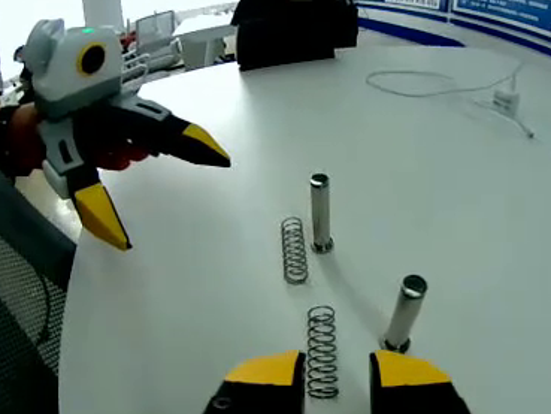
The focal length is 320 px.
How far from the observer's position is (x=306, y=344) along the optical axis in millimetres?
166

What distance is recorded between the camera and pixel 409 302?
0.392ft

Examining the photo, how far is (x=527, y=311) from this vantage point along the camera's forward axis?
0.15 meters

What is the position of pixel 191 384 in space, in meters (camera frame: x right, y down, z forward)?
(-0.052, 0.098, 0.153)

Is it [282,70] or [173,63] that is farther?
[173,63]

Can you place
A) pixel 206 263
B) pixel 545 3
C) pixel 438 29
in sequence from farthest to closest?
pixel 438 29, pixel 545 3, pixel 206 263

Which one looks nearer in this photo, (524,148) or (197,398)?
(197,398)

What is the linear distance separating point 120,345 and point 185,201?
14.9 centimetres

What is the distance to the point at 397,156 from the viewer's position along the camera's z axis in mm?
310

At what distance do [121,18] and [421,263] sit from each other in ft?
15.31

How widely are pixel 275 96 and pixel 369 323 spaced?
0.41 m

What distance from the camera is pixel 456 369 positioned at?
13.4cm

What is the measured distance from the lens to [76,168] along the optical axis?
0.18 m

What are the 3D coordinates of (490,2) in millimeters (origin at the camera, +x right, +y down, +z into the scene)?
(1613, -1675, 1664)

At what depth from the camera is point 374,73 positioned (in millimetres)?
555

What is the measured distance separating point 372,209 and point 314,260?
0.07 m

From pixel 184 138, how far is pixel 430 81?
0.49 meters

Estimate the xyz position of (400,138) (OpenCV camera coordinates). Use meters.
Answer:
(0.145, -0.082, 0.340)

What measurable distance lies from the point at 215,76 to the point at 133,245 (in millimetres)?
499

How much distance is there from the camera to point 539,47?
141.3cm

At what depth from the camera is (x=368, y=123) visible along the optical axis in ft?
1.24

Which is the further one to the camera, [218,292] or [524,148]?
[524,148]

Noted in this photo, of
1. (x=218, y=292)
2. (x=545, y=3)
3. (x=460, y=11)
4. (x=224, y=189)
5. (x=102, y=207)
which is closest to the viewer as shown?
(x=102, y=207)
